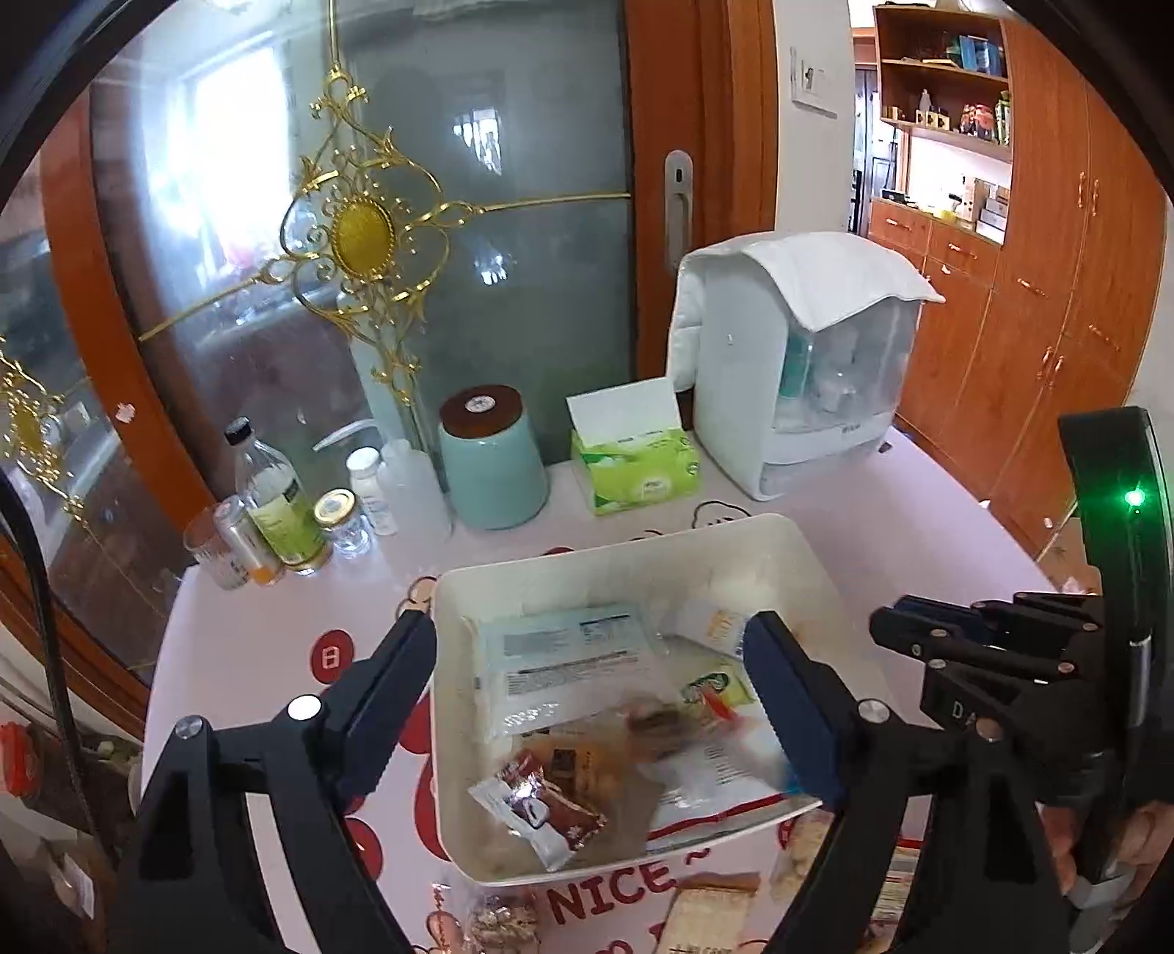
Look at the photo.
Operator: farther from camera: the white covered appliance at pixel (800, 368) or the green tissue box at pixel (635, 459)? Tell me briefly.
Robot: The green tissue box, I'd say.
Operator: Which of these two is further from the camera: the red-and-white label at pixel (661, 727), the teal canister at pixel (492, 459)? Tell me briefly.
Robot: Farther: the teal canister
Operator: To pick up the teal canister at pixel (492, 459), how wide is it across? Tell me briefly.
Robot: I'd estimate 9.9 cm.
Operator: How much length does the teal canister at pixel (492, 459) have? Tell me briefly.
Robot: Roughly 16.1 cm.
Operator: How far off is the white bin at pixel (617, 569) from whoever took this picture? Tell me briefly.
Robot: 38.2 cm from the camera.
